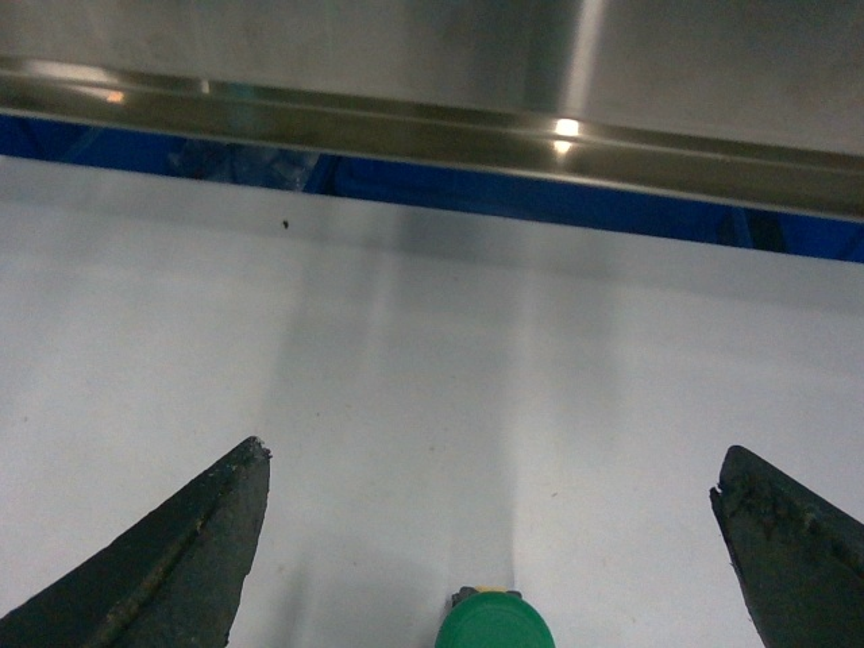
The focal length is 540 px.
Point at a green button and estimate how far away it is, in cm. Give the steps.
Location: (497, 621)
Opposite edges: (444, 619), (543, 619)
Span in pixels = 543 - 444 = 99 px
Physical span ≈ 3.0 cm
Depth = focal length × physical span / span in pixels = 540 × 3.0 / 99 = 16.4 cm
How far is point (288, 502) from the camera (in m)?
0.257
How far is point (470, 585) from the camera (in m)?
0.241
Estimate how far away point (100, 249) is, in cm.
32.7
